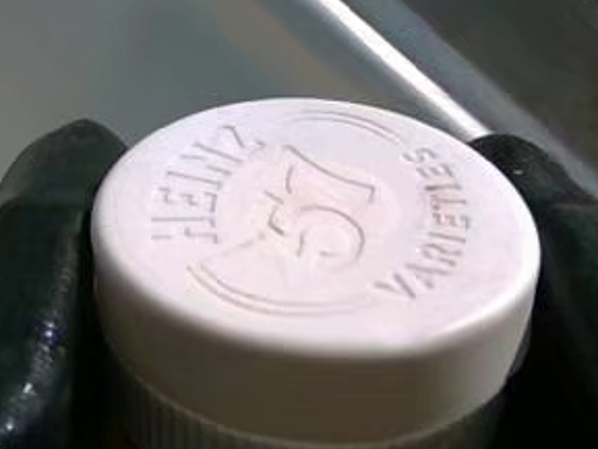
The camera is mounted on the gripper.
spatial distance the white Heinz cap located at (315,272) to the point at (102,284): 1.7cm
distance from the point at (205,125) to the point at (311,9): 7.5cm
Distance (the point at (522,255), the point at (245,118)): 2.9cm
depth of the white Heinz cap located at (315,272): 6.6cm
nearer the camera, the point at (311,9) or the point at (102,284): The point at (102,284)
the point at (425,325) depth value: 6.2cm
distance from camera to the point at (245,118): 8.1cm
